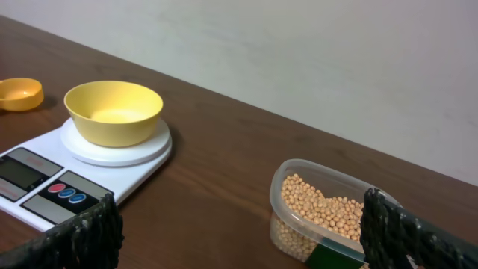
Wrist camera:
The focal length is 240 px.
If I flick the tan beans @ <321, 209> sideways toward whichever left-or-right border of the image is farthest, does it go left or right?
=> left
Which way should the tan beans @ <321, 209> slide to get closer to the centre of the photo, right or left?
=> left
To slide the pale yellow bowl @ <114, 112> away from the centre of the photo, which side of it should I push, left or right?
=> right
